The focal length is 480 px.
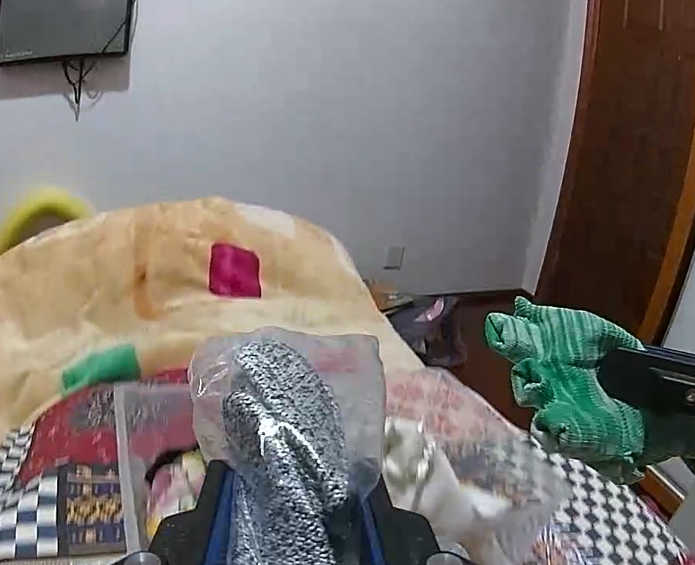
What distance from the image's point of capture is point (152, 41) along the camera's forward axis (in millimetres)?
1234

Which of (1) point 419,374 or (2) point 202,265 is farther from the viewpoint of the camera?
(2) point 202,265

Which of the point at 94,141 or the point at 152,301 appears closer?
the point at 152,301

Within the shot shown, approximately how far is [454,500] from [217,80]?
1439 mm

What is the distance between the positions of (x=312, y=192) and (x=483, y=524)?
1.546 metres

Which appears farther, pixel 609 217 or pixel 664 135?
pixel 609 217

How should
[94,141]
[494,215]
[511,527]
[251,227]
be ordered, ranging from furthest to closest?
[494,215], [94,141], [251,227], [511,527]

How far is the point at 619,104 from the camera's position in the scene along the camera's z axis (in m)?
1.811

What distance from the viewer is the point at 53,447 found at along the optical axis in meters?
0.340

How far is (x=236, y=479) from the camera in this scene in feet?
0.334

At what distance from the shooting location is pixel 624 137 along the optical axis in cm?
181.2

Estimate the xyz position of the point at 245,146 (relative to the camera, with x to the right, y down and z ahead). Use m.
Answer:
(-0.321, -0.452, 1.510)

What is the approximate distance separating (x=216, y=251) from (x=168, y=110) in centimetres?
85.8

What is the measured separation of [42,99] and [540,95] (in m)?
2.006

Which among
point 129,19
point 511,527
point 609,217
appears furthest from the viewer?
point 609,217

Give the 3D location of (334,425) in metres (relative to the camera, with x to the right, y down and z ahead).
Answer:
(-0.003, 0.034, 0.113)

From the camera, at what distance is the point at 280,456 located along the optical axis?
10.1cm

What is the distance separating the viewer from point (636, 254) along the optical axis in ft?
5.889

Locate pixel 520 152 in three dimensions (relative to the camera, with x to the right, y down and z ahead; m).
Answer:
(0.805, -0.618, 2.087)

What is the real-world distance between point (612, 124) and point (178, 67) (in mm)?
1784

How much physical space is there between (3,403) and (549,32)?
7.906 ft

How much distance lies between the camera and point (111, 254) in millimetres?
649

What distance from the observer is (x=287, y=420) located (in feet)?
0.352
